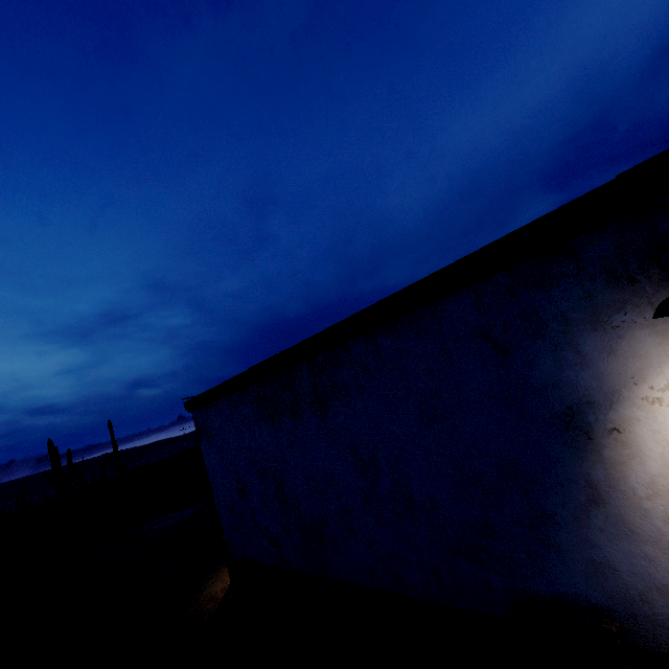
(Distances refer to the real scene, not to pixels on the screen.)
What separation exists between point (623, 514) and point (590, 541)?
1.25 feet

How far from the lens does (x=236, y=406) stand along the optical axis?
624cm

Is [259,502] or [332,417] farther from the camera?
[259,502]

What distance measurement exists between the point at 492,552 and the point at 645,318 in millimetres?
2549

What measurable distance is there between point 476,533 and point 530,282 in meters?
2.55

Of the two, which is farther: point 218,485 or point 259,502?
point 218,485

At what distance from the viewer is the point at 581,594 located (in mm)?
2850

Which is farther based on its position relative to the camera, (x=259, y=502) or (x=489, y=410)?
(x=259, y=502)

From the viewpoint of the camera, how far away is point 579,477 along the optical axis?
9.05 feet

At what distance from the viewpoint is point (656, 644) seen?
255 centimetres

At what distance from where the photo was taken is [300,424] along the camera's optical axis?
5.07 meters

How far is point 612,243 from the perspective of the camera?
245 centimetres

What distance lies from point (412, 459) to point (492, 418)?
3.58 feet

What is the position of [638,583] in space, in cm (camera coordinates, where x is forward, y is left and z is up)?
(259, -235, -193)

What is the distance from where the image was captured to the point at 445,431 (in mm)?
3504

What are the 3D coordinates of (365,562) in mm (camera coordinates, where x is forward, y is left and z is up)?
(4508, -416, -3078)

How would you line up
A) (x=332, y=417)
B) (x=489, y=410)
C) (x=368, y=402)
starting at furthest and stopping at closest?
(x=332, y=417) > (x=368, y=402) > (x=489, y=410)

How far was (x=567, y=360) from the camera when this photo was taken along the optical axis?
2723 mm

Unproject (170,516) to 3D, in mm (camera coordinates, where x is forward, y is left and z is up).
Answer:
(20094, 9827, -10957)

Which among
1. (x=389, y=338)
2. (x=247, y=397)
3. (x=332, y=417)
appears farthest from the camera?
(x=247, y=397)

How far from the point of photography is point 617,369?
2.52 m

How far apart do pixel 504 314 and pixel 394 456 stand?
207cm

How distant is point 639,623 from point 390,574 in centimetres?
246
